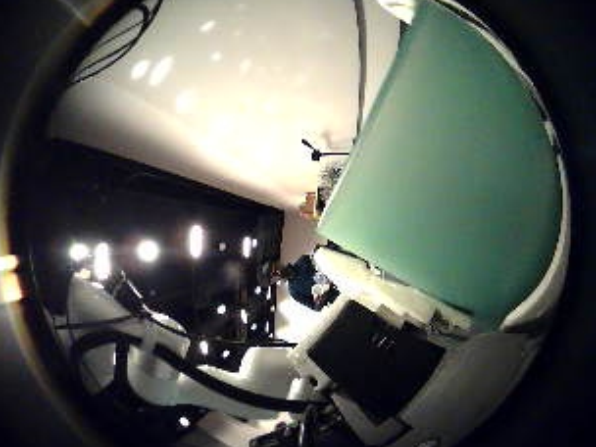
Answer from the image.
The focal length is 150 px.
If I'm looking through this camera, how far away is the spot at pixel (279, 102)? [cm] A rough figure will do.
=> 78 cm.
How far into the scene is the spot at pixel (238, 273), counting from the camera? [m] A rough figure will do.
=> 4.19 m.
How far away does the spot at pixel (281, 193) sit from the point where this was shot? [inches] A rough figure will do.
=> 126 in.
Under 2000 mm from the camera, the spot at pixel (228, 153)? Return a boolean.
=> True
